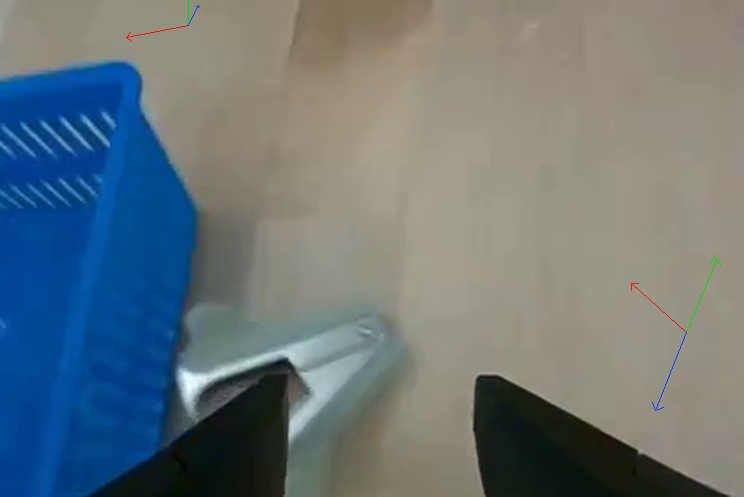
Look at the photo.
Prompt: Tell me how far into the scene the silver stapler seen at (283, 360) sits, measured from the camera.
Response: about 154mm

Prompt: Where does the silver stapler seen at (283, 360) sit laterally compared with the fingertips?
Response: 20mm to the left

